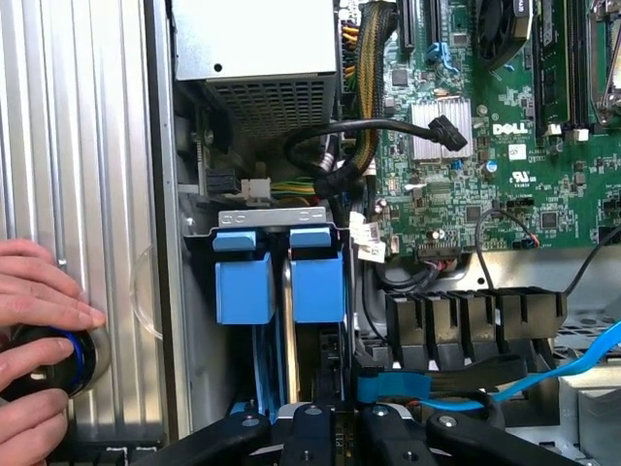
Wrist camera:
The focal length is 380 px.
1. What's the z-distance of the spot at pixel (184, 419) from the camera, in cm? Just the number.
14.8
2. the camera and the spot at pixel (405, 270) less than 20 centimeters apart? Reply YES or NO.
NO
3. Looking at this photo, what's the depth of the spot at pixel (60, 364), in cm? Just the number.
27.7
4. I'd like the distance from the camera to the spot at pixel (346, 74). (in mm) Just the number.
268
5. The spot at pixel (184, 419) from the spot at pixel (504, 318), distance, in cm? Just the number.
18.0
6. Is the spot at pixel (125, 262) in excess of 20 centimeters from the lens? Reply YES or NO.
YES
